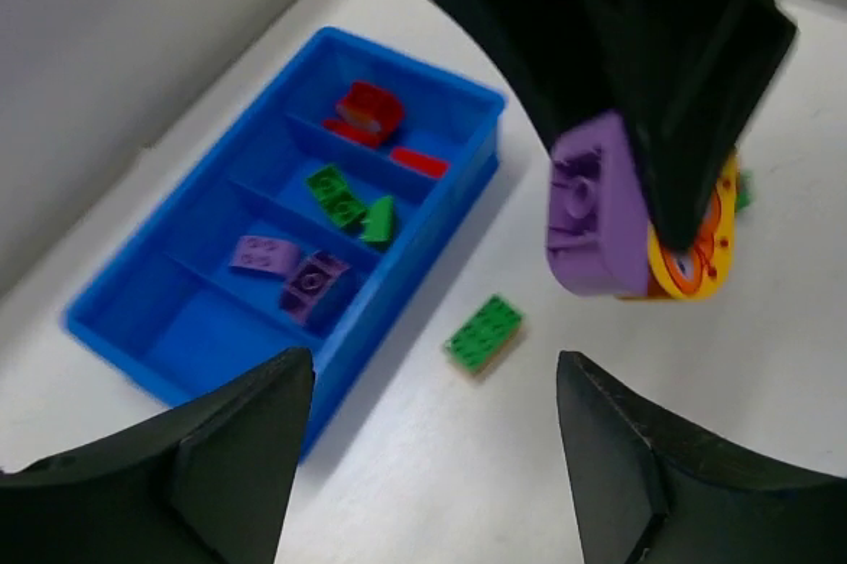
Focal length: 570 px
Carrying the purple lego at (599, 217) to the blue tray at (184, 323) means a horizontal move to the left in the frame.
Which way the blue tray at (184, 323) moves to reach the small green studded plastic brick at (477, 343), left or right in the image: right.
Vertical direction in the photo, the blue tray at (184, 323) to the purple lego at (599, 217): up.
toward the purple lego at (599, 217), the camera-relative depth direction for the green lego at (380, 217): closer
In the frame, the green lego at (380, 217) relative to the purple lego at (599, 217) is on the left.
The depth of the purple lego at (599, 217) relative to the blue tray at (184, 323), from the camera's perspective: closer.
